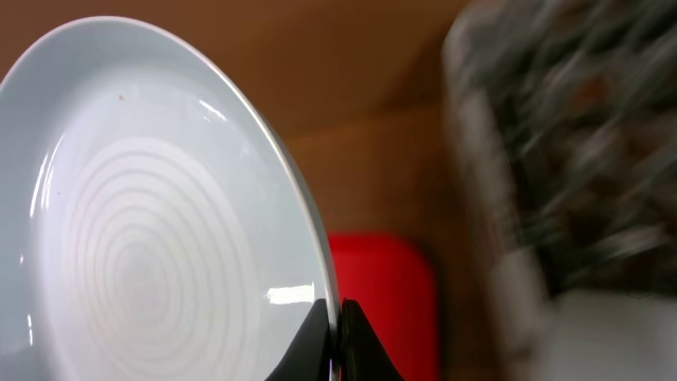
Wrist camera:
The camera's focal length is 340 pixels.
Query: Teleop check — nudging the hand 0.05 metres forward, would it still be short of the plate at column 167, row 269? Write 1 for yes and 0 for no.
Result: 0
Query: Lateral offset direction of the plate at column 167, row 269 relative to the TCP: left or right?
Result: left
